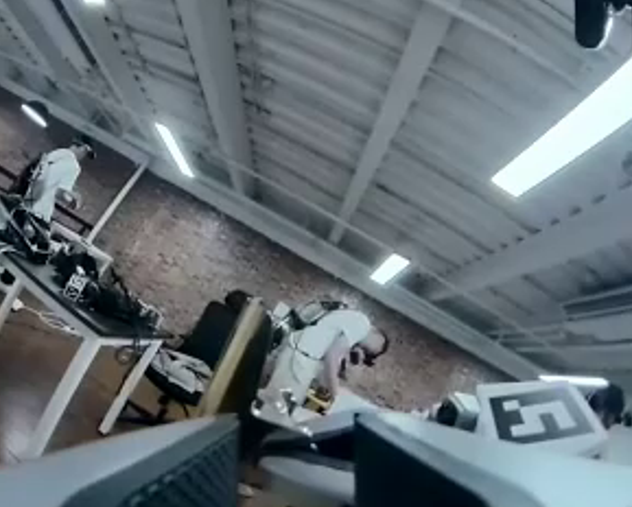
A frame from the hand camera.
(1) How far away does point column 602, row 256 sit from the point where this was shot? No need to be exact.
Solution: Roughly 2.37 meters from the viewpoint.
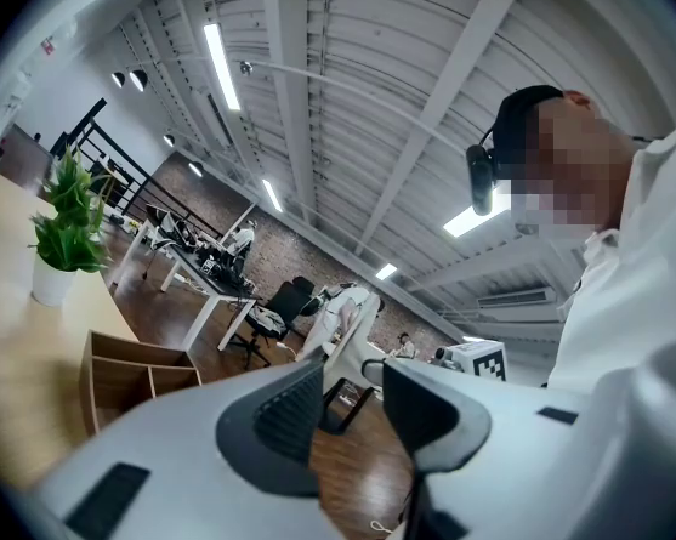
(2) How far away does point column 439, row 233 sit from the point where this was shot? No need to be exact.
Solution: Roughly 2.51 meters from the viewpoint.
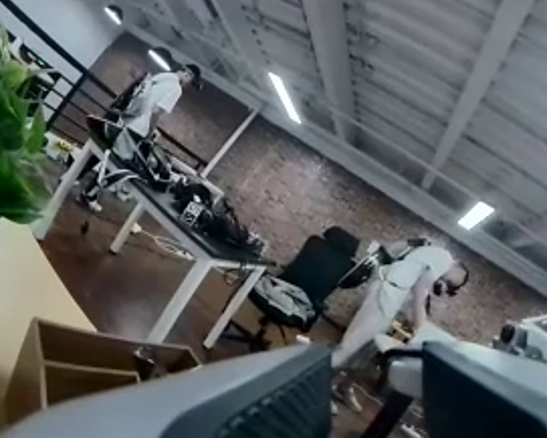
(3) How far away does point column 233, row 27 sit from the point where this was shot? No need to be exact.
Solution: Roughly 4.03 meters from the viewpoint.
